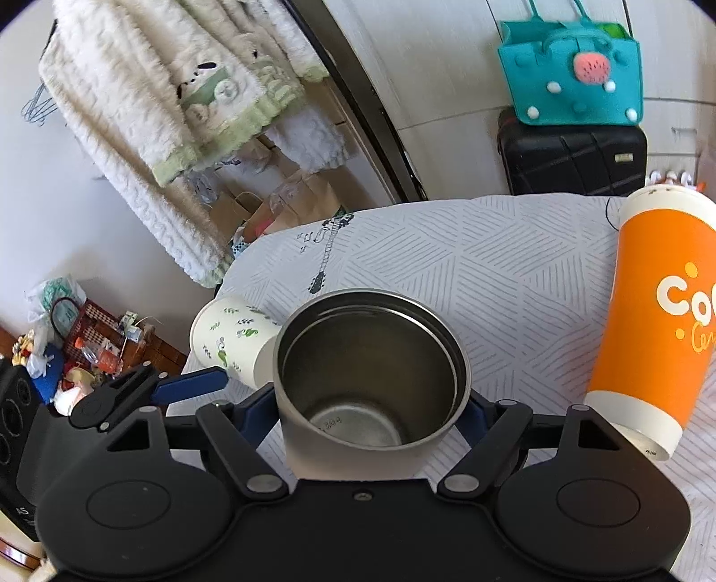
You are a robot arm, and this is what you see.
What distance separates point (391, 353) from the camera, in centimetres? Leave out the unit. 14.7
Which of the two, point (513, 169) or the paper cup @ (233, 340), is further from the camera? point (513, 169)
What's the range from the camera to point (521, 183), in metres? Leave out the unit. 0.619
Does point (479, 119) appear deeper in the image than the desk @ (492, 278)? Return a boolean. True
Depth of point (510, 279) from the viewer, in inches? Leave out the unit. 8.7
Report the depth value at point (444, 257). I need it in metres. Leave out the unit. 0.258
